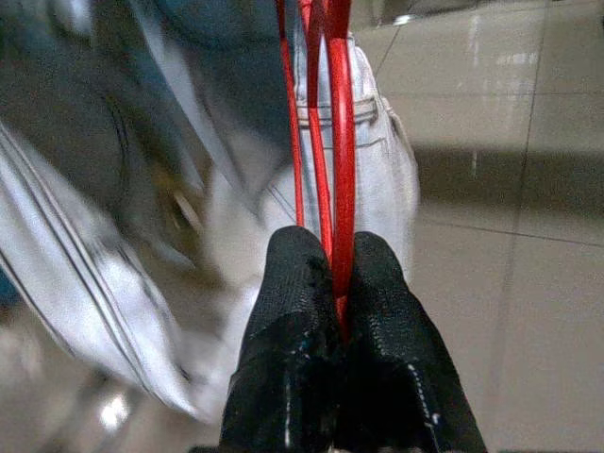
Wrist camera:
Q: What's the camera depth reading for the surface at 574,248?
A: Approximately 83.1 cm.
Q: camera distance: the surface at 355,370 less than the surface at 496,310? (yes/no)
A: yes
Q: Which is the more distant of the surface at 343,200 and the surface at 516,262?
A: The surface at 516,262 is more distant.
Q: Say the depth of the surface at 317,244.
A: About 8.0 cm from the camera.
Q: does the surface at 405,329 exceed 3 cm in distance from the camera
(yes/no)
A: yes
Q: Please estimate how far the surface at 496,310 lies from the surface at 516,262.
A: About 12.7 cm, straight-line.
